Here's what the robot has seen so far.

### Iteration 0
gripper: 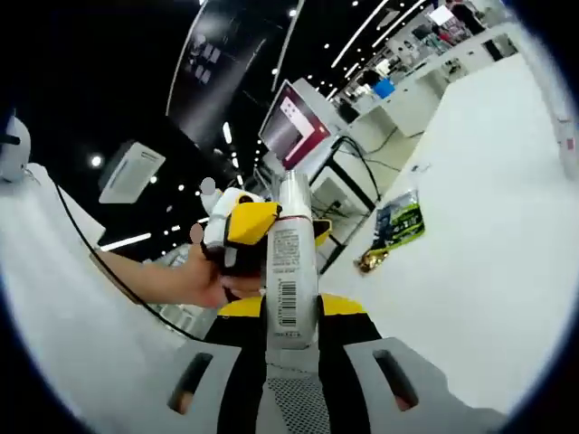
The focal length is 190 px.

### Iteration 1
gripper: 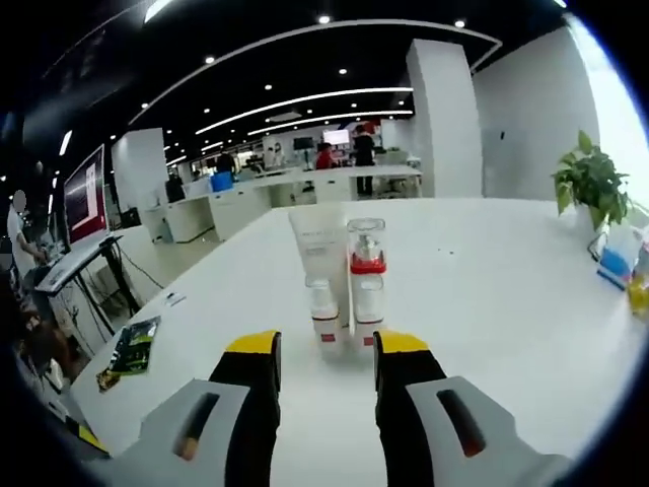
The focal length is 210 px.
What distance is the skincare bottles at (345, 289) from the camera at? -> Roughly 0.221 metres from the viewpoint.
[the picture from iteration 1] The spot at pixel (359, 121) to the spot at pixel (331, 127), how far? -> Somewhere around 0.774 metres.
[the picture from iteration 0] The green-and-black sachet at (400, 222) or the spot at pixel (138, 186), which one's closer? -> The green-and-black sachet at (400, 222) sits closer.
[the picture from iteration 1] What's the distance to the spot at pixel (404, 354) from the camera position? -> Its depth is about 0.081 metres.
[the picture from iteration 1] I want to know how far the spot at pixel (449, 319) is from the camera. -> 0.273 metres.
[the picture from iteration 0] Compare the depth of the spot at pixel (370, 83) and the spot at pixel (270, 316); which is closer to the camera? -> Pretty sure it's the spot at pixel (270, 316).
